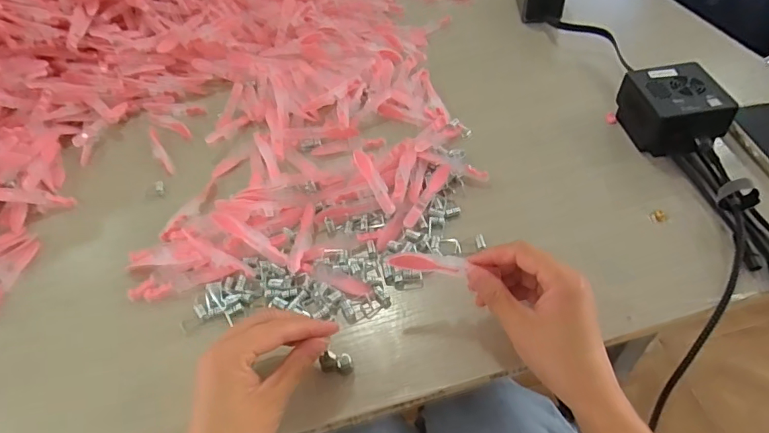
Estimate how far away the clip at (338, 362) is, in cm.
35.0
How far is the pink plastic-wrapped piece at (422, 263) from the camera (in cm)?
34.7
